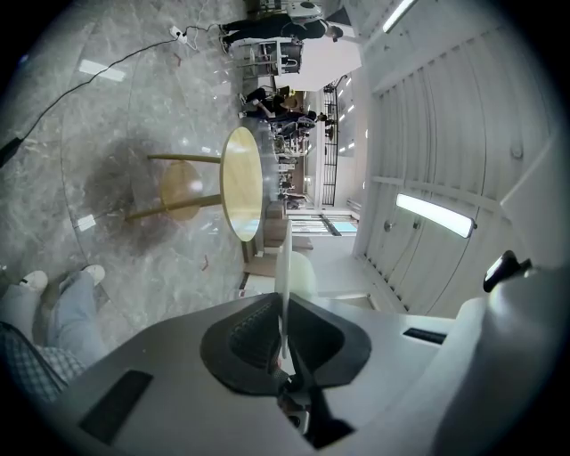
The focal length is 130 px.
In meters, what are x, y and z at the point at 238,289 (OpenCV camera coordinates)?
(-0.771, 1.089, 2.230)

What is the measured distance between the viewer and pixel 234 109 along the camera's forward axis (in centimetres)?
171.2

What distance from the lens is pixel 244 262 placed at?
8.805ft

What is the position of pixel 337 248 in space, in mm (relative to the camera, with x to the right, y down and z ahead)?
(1491, 529, 3391)

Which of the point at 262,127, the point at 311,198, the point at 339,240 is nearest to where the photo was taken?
the point at 262,127

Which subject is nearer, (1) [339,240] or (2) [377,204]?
(2) [377,204]

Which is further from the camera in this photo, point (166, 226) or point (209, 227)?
point (209, 227)

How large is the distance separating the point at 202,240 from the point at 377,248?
10.103 feet

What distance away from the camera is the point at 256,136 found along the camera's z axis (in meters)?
2.35

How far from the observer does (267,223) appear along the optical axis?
319.9cm

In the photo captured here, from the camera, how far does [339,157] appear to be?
19.280 ft

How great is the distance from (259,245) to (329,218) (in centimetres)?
413.3

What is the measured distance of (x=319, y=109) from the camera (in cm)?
478.3

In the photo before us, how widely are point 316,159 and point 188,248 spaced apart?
6.61 metres

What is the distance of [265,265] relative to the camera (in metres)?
2.80

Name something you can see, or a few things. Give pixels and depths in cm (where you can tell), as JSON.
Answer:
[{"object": "table", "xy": [242, 183], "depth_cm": 57.4}, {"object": "plate", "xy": [285, 268]}]

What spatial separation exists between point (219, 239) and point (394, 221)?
280.5 cm

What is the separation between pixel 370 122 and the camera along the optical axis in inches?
75.88
